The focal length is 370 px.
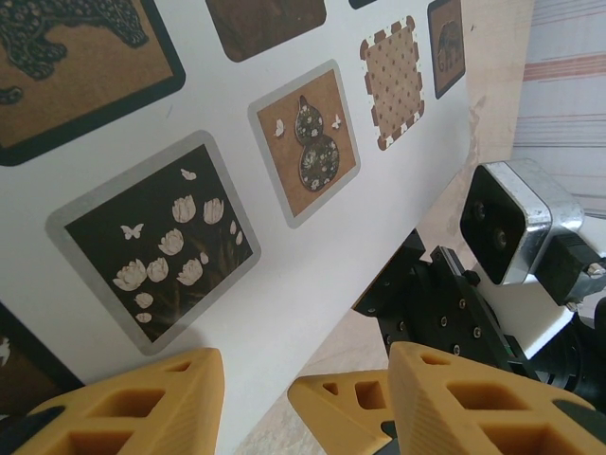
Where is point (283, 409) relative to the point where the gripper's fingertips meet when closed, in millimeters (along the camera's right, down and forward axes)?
(-12, 92, 159)

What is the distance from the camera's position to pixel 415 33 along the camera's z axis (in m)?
0.140

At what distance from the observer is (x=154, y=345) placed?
0.269 feet

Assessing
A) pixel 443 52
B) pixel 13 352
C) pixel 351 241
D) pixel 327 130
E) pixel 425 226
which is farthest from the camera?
pixel 425 226

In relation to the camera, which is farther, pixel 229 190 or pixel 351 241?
pixel 351 241

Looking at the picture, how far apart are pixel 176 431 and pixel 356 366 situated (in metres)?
0.275

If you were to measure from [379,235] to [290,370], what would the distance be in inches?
2.44

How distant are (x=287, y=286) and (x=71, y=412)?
0.062m

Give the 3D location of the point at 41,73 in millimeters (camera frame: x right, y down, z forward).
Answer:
(-42, -25, 60)

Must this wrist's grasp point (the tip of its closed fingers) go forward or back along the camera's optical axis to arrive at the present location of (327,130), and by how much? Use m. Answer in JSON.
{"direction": "forward", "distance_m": 0.018}

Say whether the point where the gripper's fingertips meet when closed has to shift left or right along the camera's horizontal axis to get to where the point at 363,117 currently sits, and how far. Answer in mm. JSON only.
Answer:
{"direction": "right", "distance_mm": 21}

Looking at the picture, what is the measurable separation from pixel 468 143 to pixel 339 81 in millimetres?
119

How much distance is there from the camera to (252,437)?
9.25 inches

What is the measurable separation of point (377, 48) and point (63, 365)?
124 mm

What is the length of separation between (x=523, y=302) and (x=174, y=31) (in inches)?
6.35

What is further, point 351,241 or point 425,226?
point 425,226

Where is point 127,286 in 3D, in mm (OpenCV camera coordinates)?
(-35, 13, 75)

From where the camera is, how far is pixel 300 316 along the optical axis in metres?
0.119

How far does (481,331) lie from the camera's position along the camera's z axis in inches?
6.11

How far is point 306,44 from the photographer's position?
0.100 metres

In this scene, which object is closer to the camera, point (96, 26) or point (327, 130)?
point (96, 26)

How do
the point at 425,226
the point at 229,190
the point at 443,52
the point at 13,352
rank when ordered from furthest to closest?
the point at 425,226
the point at 443,52
the point at 229,190
the point at 13,352

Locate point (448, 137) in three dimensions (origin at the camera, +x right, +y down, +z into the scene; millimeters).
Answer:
(73, -43, 180)

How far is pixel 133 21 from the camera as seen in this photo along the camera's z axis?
0.223ft

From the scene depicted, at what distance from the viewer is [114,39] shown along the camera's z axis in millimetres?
66

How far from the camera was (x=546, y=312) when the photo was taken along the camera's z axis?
0.146 metres

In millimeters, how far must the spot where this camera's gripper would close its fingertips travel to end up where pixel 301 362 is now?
32
